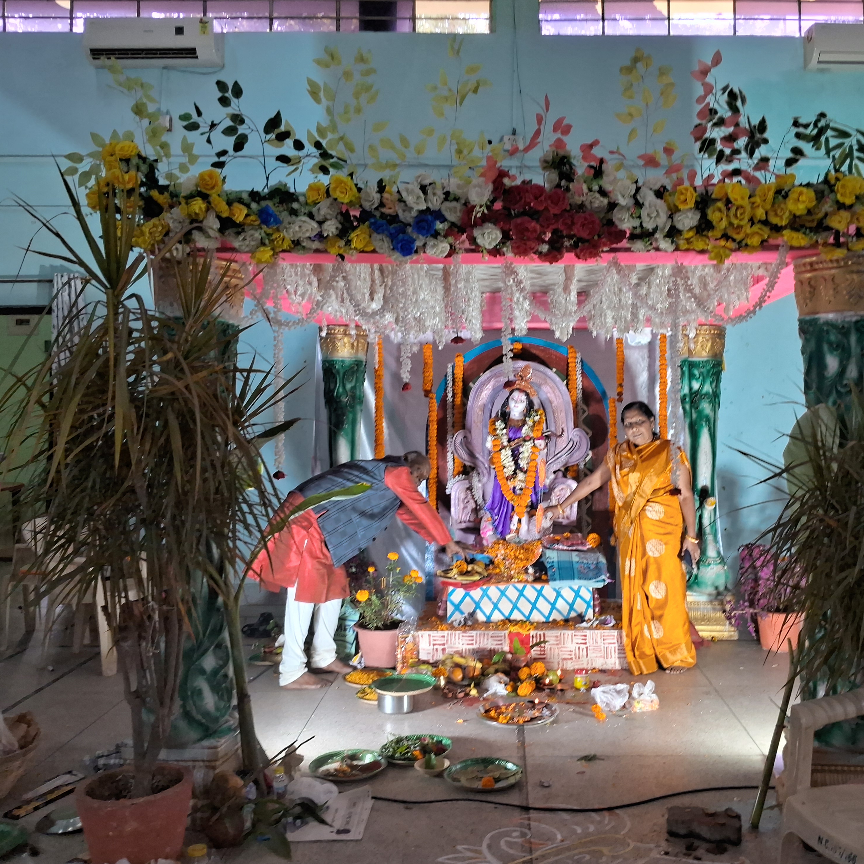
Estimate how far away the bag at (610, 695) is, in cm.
444.0
